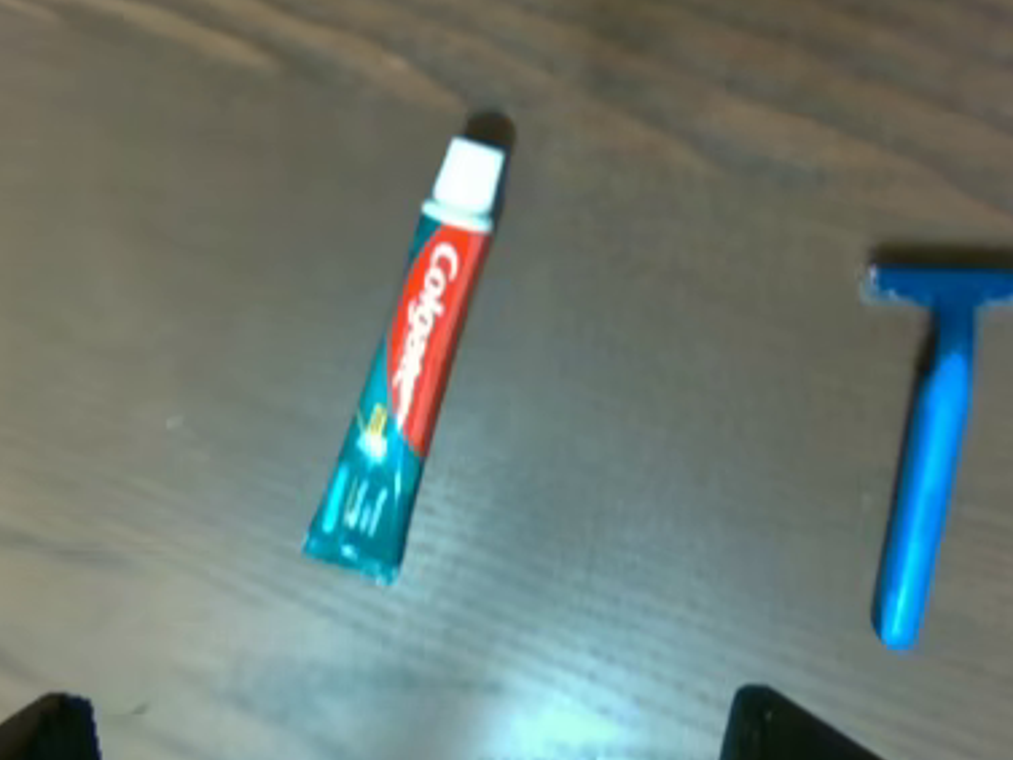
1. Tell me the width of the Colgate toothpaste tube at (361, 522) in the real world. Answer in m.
Maybe 0.023 m.
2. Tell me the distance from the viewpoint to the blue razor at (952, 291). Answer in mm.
Looks like 236 mm.
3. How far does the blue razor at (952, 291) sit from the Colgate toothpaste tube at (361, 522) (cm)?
Approximately 18.4 cm.
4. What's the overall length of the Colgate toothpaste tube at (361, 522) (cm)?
Probably 14.0 cm.
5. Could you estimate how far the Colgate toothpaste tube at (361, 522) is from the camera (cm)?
Somewhere near 28.8 cm.
